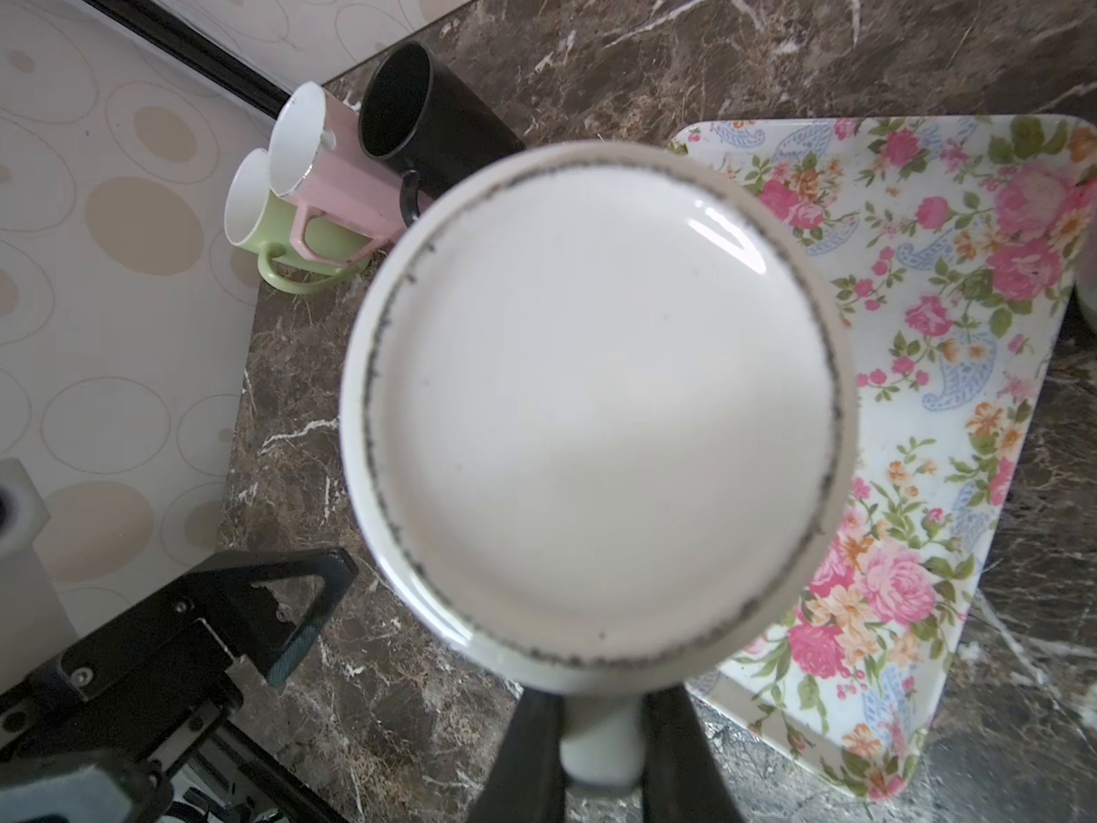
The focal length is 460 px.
Is the width of the glazed white mug located at column 627, row 393 smaller than 10 cm? Return a boolean. Answer: true
To bring the glazed white mug located at column 627, row 393 to the black mug located at column 429, row 130, is the motion to the right or to the left in the image? Answer: left
Vertical direction only, in the image: which way is the black mug located at column 429, row 130 from the glazed white mug located at column 627, row 393, up or down? Answer: up
Toward the glazed white mug located at column 627, row 393, does the pink mug located at column 328, row 179 need to move up or down in the image? Answer: down
